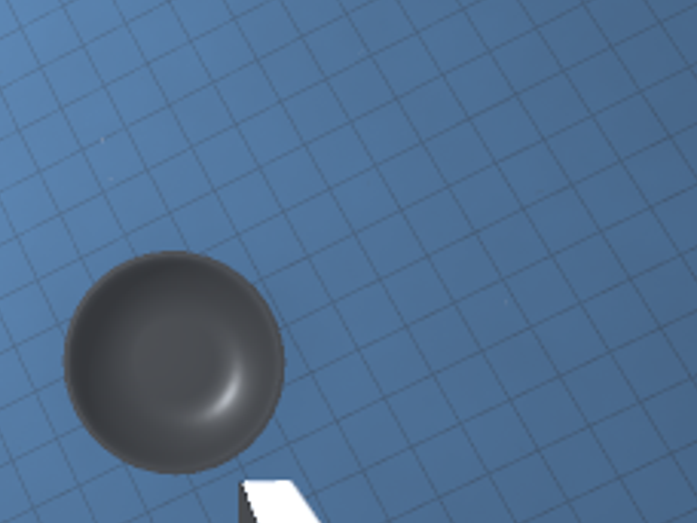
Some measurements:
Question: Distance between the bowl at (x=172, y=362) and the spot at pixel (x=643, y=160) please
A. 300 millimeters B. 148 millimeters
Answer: A.

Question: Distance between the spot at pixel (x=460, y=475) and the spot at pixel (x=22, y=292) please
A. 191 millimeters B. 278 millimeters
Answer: B.

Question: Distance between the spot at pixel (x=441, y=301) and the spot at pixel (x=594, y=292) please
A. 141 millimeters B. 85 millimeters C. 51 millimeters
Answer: B.

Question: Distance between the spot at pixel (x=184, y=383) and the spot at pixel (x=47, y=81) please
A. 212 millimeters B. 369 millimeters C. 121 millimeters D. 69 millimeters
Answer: A.

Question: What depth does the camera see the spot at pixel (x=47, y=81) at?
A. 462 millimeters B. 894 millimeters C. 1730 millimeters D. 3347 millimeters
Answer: A.

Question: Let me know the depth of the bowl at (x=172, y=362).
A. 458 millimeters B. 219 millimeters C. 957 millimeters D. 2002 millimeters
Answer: A.

